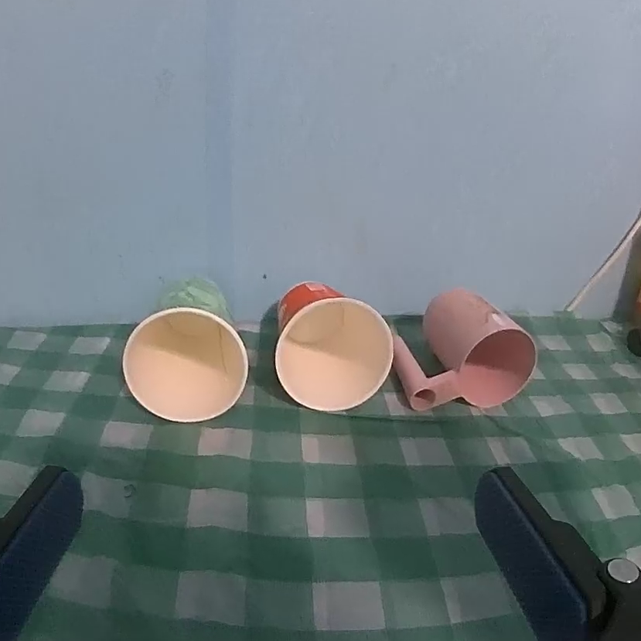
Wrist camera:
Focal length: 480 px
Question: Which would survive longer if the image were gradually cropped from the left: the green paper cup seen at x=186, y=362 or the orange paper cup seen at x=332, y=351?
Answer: The orange paper cup.

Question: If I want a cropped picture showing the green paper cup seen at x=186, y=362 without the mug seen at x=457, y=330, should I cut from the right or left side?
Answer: Right.

